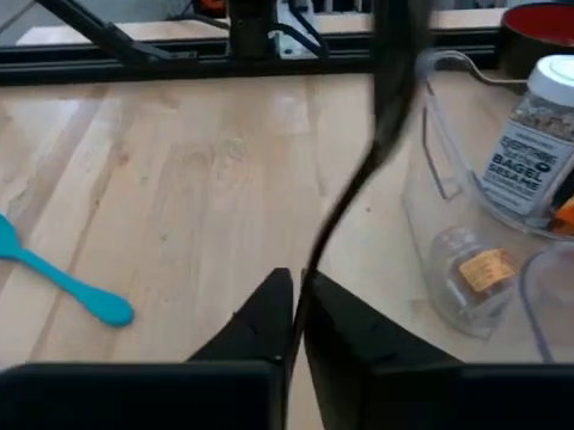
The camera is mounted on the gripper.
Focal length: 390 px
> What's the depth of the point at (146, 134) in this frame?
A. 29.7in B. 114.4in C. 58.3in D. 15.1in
D. 15.1in
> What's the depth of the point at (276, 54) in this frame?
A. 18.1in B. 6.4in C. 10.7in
A. 18.1in
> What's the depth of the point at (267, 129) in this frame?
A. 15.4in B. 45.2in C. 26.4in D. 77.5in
A. 15.4in
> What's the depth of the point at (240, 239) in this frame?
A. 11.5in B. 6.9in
A. 11.5in
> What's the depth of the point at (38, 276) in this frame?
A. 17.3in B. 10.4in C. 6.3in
B. 10.4in
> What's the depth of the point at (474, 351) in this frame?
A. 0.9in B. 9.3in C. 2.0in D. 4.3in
B. 9.3in
